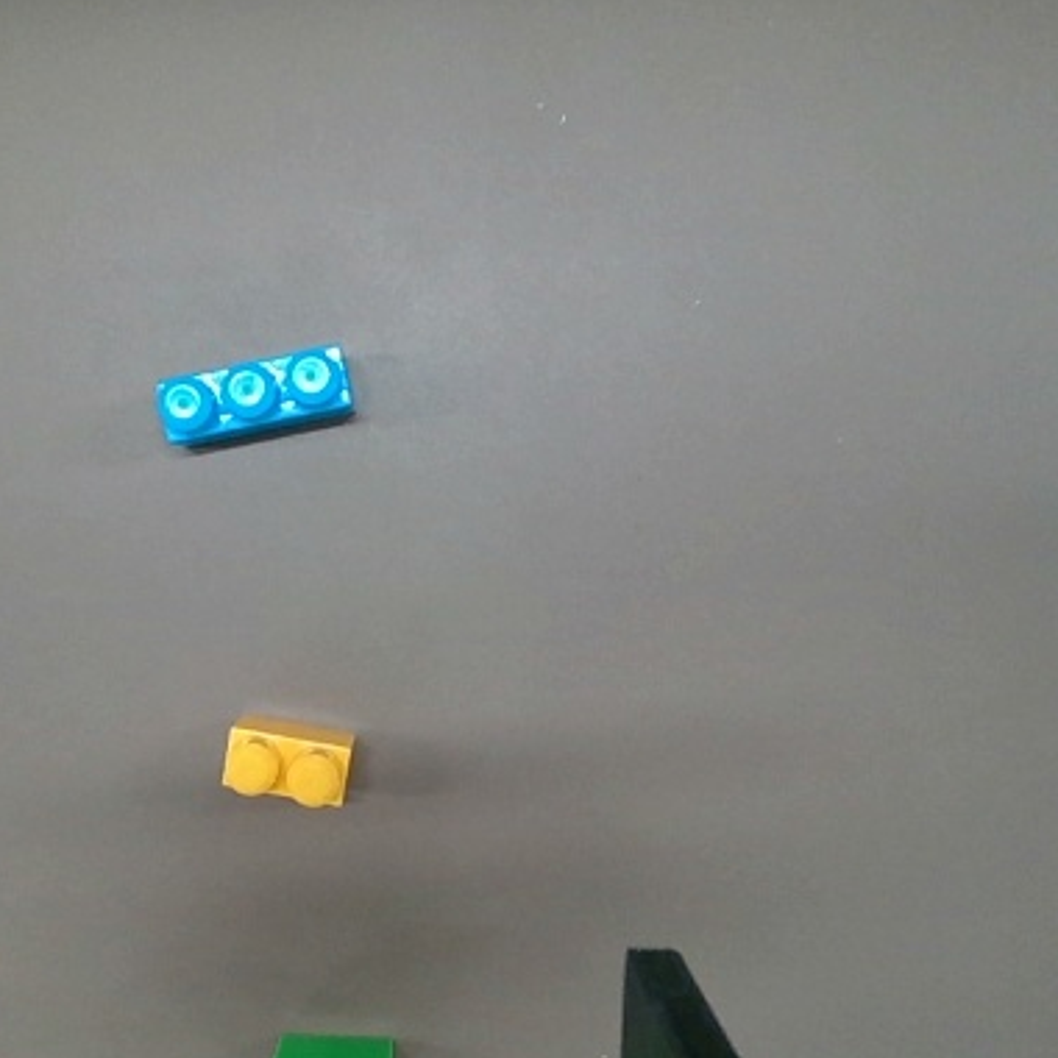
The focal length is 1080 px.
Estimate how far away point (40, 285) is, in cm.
57.5
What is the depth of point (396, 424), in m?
0.575
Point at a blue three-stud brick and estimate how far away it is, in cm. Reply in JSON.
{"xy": [243, 399], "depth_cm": 53.4}
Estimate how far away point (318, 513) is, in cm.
57.9
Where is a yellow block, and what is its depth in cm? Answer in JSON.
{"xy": [279, 758], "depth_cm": 54.6}
